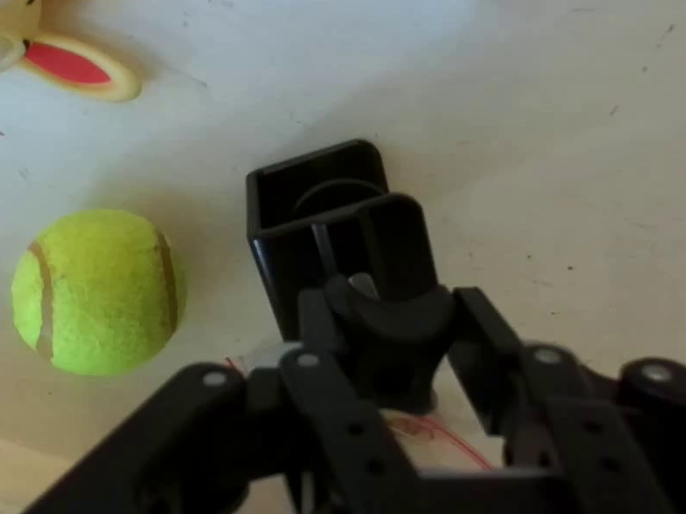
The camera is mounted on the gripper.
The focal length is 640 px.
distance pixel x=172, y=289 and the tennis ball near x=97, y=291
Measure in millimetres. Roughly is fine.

About 28 millimetres

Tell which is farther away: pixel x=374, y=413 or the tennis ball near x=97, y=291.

The tennis ball near x=97, y=291

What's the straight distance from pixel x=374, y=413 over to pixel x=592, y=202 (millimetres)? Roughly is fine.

About 207 millimetres

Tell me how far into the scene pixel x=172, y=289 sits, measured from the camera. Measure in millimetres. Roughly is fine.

About 223 millimetres

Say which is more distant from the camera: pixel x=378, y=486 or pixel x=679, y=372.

Pixel x=679, y=372

